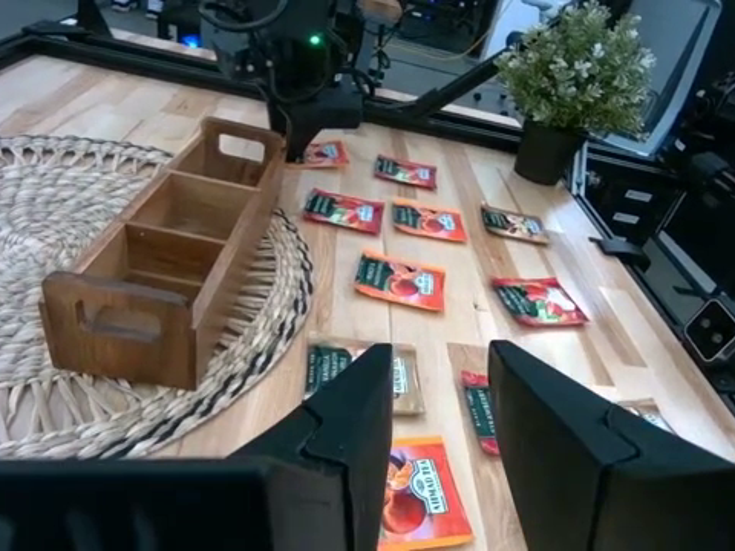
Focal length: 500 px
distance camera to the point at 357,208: 50 cm
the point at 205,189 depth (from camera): 39 cm
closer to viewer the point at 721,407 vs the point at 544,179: the point at 721,407
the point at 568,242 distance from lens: 55 cm
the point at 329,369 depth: 32 cm
